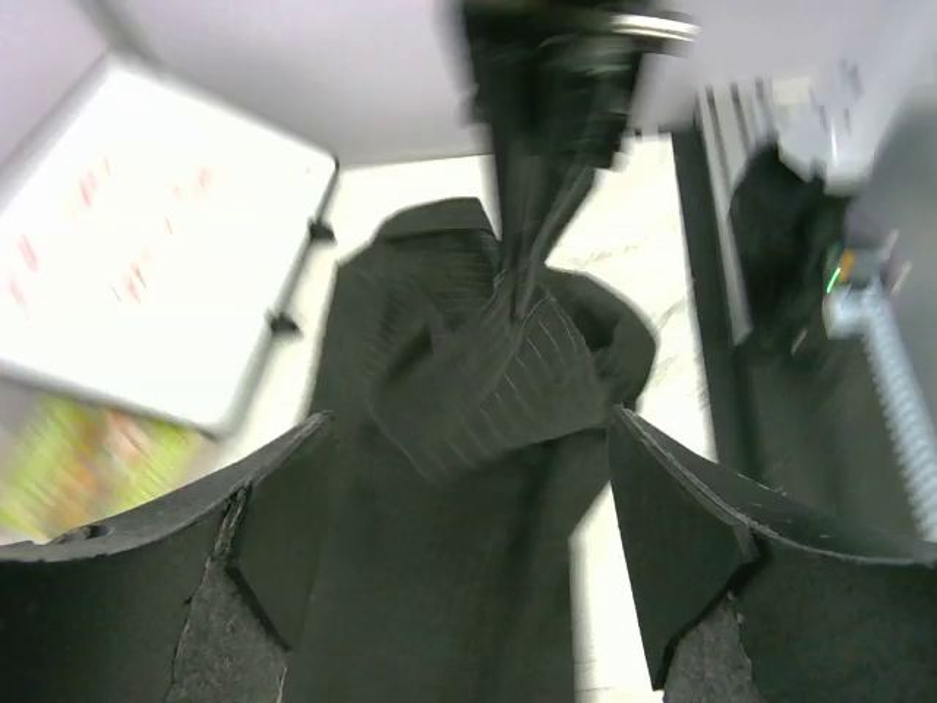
[request] What's the approach distance from the fingertips to the dark cloth near column 470, row 564?
[reply] Approx. 0.089 m.
